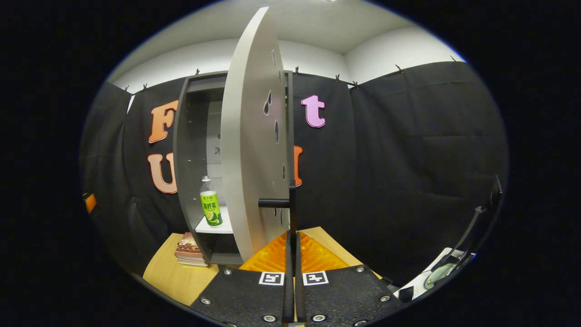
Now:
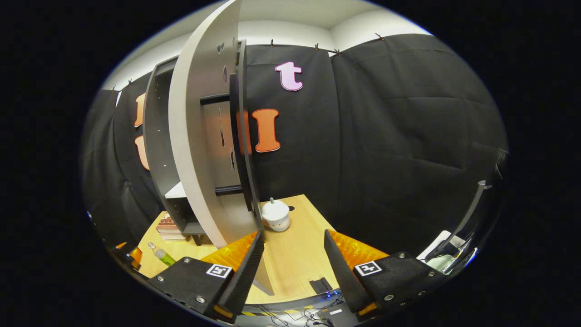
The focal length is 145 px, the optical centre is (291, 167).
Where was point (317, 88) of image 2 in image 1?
[338, 125]
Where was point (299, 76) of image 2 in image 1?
[322, 112]
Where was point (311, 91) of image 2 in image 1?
[332, 128]
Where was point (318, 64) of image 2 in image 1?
[339, 99]
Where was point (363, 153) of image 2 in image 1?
[377, 189]
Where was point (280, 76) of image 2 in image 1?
[306, 111]
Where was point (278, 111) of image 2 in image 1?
[302, 148]
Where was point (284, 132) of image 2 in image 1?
[306, 169]
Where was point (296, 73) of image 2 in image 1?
[319, 109]
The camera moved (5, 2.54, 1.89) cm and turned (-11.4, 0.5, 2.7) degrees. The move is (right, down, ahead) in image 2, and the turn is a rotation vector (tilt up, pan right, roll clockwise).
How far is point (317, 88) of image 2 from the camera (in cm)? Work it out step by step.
In image 1: (338, 125)
Lens distortion: too large to triangulate
Estimated depth ≈ 32.3 cm
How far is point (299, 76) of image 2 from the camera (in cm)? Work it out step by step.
In image 1: (322, 112)
Lens distortion: too large to triangulate
Estimated depth ≈ 30.5 cm
